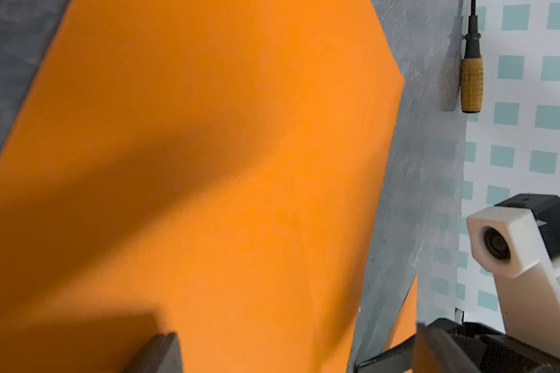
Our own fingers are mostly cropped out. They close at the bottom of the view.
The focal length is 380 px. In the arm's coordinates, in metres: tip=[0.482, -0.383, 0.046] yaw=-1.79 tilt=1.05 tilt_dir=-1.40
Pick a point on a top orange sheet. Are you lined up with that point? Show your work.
Top orange sheet: pixel (181, 197)
Where the gripper would land, going straight down: (206, 323)
Error right in the image ≈ -0.009 m
Error up in the image ≈ 0.036 m
Image right, in the arm's axes = (cos(yaw), sin(yaw)) = (cos(-1.79), sin(-1.79)) = (-0.217, -0.976)
Image up, in the arm's axes = (-sin(yaw), cos(yaw)) = (0.976, -0.217)
Move = error right × image right + error up × image up = -0.009 × (-0.217, -0.976) + 0.036 × (0.976, -0.217) = (0.037, 0.001) m
New position = tip + move = (0.482, -0.383) + (0.037, 0.001) = (0.519, -0.382) m
Length of the move = √(0.037² + 0.001²) = 0.037 m
Lined up (within 0.02 m)? 0.037 ≥ 0.02, so no
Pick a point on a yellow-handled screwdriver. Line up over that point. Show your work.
Yellow-handled screwdriver: pixel (472, 82)
Where the gripper would land, going straight down: (206, 323)
Error right in the image ≈ 0.379 m
Error up in the image ≈ 0.065 m
Image right, in the arm's axes = (cos(yaw), sin(yaw)) = (cos(-1.79), sin(-1.79)) = (-0.217, -0.976)
Image up, in the arm's axes = (-sin(yaw), cos(yaw)) = (0.976, -0.217)
Move = error right × image right + error up × image up = 0.379 × (-0.217, -0.976) + 0.065 × (0.976, -0.217) = (-0.019, -0.384) m
New position = tip + move = (0.482, -0.383) + (-0.019, -0.384) = (0.463, -0.767) m
Length of the move = √((-0.019)² + (-0.384)²) = 0.384 m
Lined up to begin with (within 0.02 m)? 0.384 ≥ 0.02, so no
